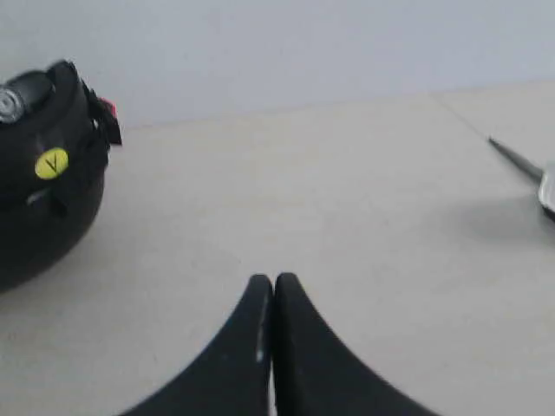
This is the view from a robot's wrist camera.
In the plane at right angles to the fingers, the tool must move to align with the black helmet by 15.7 cm to the left and 0.2 cm up.
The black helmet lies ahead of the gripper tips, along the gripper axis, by 21.2 cm.
